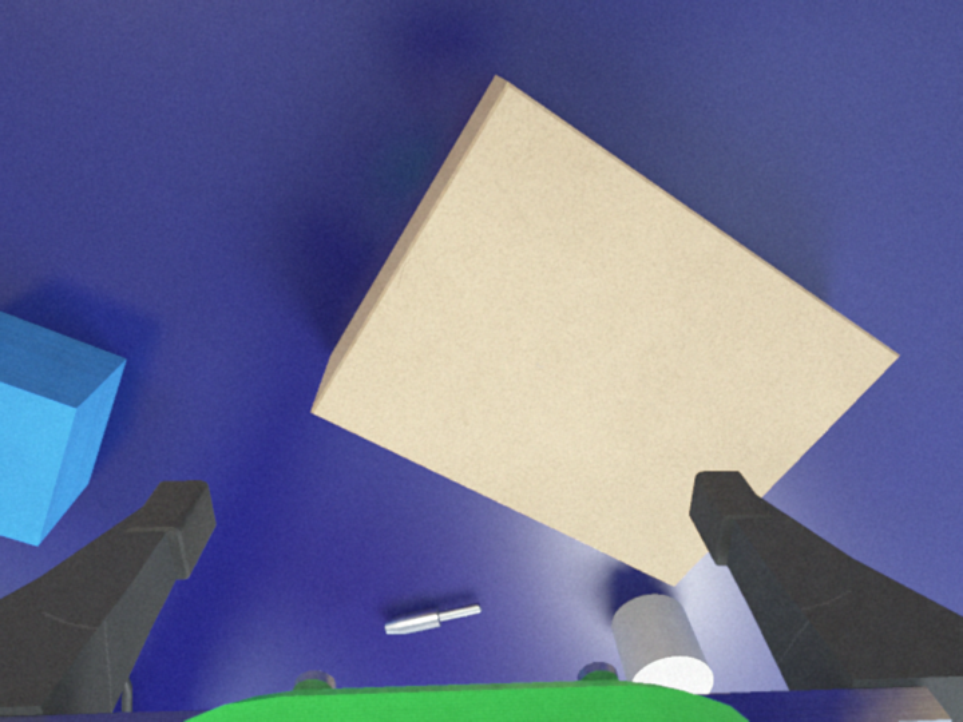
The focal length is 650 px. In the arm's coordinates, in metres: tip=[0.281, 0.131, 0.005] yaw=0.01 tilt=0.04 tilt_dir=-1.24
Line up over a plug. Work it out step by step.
Plug: pixel (427, 618)
Spot straight below the gripper: (452, 387)
Gap right in the image ≈ -0.012 m
Gap up in the image ≈ -0.126 m
Image right, in the arm's axes = (cos(yaw), sin(yaw)) = (cos(0.01), sin(0.01)) = (1.000, 0.010)
Image up, in the arm's axes = (-sin(yaw), cos(yaw)) = (-0.010, 1.000)
Move = gap right × image right + gap up × image up = -0.012 × (1.000, 0.010) + (-0.126) × (-0.010, 1.000) = (-0.011, -0.126) m
Goal = tip + move = (0.281, 0.131) + (-0.011, -0.126) = (0.270, 0.005) m
Distance to move = √((-0.011)² + (-0.126)²) = 0.126 m
Already lined up (within 0.02 m)? 0.126 ≥ 0.02, so no
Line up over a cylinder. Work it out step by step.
Cylinder: pixel (660, 645)
Spot straight below the gripper: (452, 387)
Gap right in the image ≈ 0.081 m
Gap up in the image ≈ -0.125 m
Image right, in the arm's axes = (cos(yaw), sin(yaw)) = (cos(0.01), sin(0.01)) = (1.000, 0.010)
Image up, in the arm's axes = (-sin(yaw), cos(yaw)) = (-0.010, 1.000)
Move = gap right × image right + gap up × image up = 0.081 × (1.000, 0.010) + (-0.125) × (-0.010, 1.000) = (0.082, -0.124) m
Goal = tip + move = (0.281, 0.131) + (0.082, -0.124) = (0.363, 0.007) m
Distance to move = √(0.082² + (-0.124)²) = 0.149 m
Already lined up (within 0.02 m)? 0.149 ≥ 0.02, so no
